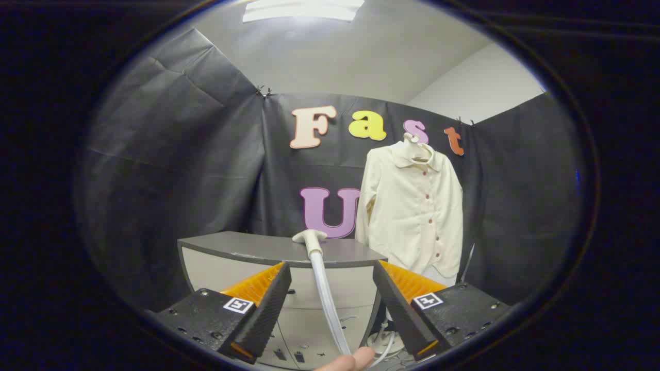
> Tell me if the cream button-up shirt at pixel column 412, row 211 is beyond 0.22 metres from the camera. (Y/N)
Y
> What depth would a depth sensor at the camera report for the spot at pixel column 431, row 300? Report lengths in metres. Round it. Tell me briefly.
I'd say 0.06 metres.
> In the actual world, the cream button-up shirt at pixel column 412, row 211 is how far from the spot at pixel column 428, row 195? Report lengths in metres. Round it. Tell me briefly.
Straight line: 0.10 metres.
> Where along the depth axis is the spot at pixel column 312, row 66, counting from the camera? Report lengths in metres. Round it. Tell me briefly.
Its depth is about 1.48 metres.
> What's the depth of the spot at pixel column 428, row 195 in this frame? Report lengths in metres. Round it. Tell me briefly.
About 0.53 metres.
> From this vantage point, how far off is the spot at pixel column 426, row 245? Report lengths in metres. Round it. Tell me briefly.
0.48 metres from the camera.
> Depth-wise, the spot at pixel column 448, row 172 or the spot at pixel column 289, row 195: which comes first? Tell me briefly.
The spot at pixel column 448, row 172 is nearer the lens.
